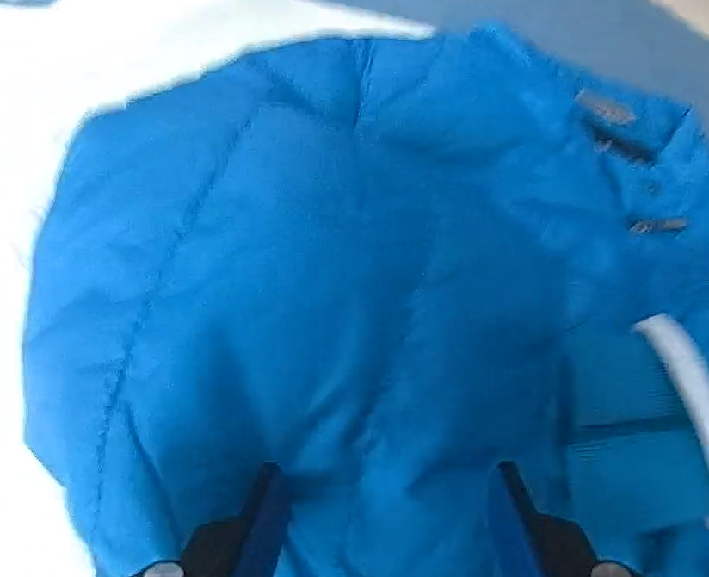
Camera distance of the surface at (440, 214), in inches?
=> 6.5
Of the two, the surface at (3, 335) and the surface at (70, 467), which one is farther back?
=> surface at (3, 335)
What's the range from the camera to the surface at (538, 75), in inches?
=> 10.4
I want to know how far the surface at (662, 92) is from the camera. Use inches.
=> 14.5
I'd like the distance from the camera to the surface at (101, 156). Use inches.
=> 6.2
